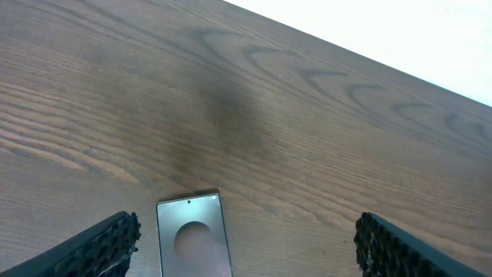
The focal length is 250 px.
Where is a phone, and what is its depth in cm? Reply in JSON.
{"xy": [195, 256], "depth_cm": 28.2}
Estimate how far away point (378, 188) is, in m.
0.403
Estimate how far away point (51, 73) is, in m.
0.315
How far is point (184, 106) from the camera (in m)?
0.354
